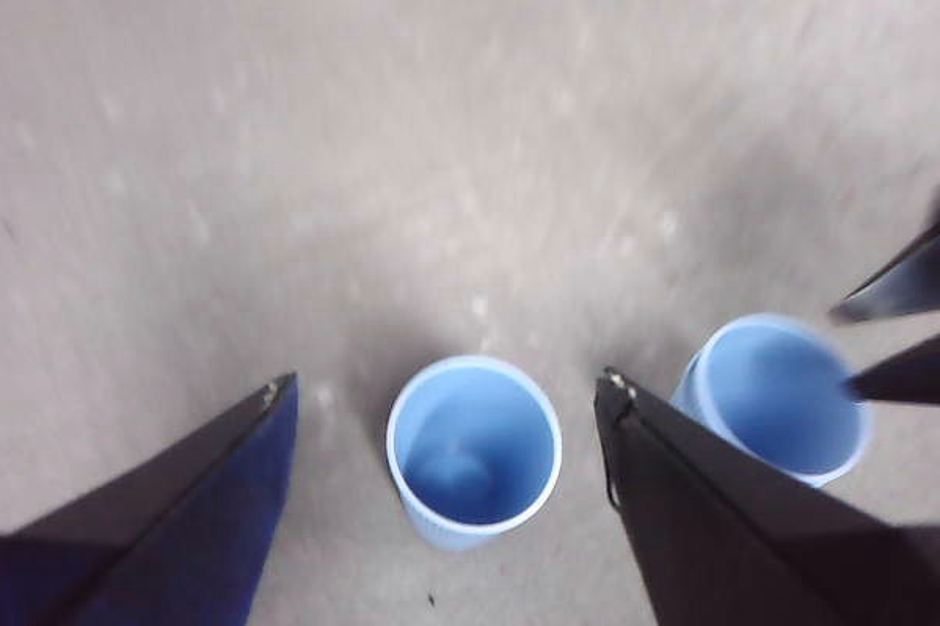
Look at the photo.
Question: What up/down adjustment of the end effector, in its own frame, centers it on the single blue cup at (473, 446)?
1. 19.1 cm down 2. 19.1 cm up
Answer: 1.

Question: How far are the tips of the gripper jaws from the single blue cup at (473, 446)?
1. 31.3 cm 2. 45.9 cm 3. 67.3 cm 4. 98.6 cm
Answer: 1.

